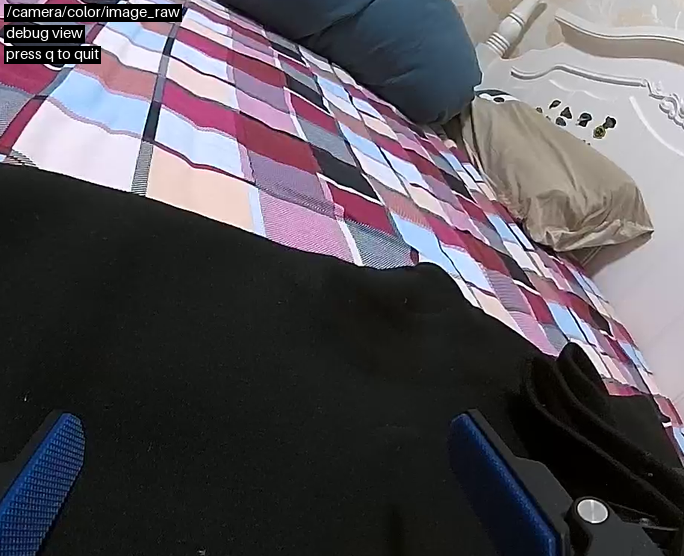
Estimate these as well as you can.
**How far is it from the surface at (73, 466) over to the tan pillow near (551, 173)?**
85.1 cm

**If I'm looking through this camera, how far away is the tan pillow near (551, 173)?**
76.8 cm

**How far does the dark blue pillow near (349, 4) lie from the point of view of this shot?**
67.4 cm

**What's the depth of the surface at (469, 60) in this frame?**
80.2 cm

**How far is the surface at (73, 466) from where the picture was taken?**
8.6 cm

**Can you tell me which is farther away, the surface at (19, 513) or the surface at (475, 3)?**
the surface at (475, 3)

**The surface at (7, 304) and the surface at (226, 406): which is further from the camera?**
the surface at (226, 406)

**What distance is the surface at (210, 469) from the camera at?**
11.4 cm

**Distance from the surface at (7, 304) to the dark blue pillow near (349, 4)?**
75.0 cm

